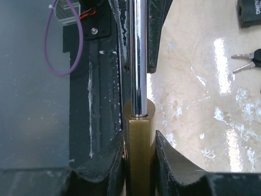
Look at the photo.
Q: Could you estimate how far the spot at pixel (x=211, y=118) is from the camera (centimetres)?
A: 35.5 centimetres
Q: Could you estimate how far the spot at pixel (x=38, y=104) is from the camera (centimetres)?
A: 46.5 centimetres
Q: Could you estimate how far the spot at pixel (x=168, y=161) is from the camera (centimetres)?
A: 8.5 centimetres
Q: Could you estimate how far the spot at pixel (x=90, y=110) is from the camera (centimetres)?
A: 42.3 centimetres
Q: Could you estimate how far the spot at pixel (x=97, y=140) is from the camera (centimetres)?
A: 40.6 centimetres
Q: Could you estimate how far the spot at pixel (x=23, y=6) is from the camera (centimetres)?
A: 54.4 centimetres
